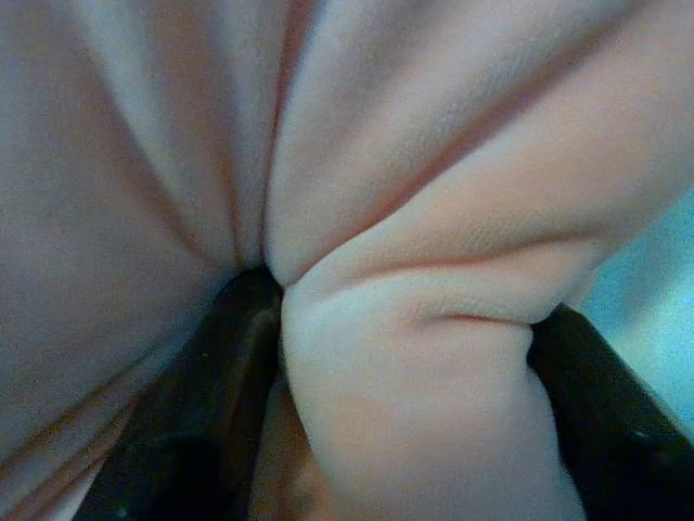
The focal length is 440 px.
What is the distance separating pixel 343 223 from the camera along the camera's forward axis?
0.228 feet

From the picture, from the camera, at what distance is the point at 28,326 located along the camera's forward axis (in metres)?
0.063

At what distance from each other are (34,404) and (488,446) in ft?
0.230

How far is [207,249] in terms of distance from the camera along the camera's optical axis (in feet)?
0.252

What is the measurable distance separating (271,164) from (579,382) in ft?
0.189

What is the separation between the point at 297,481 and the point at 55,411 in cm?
4.2

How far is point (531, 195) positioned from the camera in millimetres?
60

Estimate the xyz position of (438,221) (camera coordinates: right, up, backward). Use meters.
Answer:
(0.013, 0.005, -0.064)

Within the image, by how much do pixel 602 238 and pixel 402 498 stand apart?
0.048 metres

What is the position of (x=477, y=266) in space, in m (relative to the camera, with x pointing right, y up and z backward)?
(0.019, -0.001, -0.065)

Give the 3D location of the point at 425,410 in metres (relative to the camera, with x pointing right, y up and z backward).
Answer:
(0.011, -0.022, -0.063)

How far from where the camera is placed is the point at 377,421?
0.064 meters

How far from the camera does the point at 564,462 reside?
0.067 m

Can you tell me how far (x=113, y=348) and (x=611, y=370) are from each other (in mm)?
79

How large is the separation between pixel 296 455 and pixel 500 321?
40 mm

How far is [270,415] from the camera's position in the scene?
0.075m

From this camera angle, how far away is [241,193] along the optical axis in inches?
2.82

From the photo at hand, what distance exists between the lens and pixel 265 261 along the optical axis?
0.082 meters
